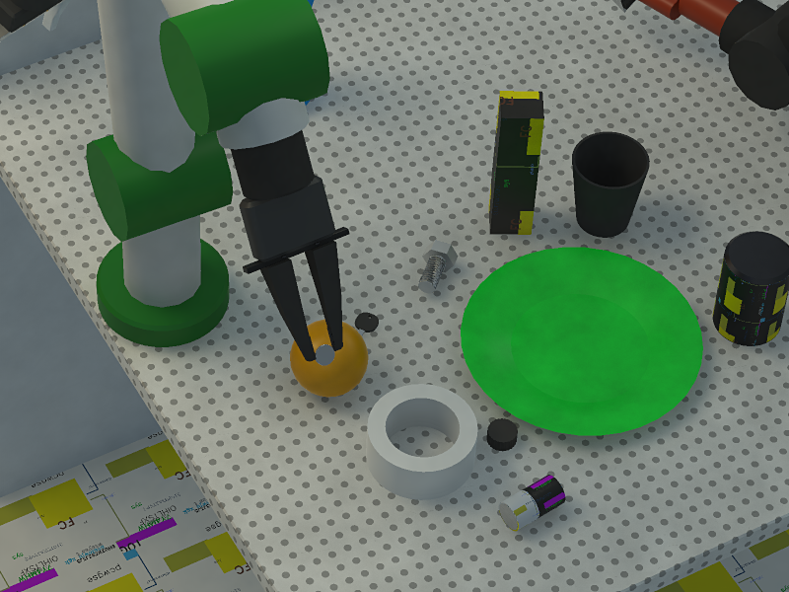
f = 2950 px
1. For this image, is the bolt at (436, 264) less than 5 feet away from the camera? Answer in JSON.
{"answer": false}
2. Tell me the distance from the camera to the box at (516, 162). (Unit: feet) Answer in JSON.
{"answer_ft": 10.3}
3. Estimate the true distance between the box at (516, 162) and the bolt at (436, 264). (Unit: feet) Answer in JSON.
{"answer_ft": 0.5}
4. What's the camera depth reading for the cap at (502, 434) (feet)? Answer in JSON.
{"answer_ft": 10.0}
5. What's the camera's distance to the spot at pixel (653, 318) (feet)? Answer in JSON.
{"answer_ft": 10.4}
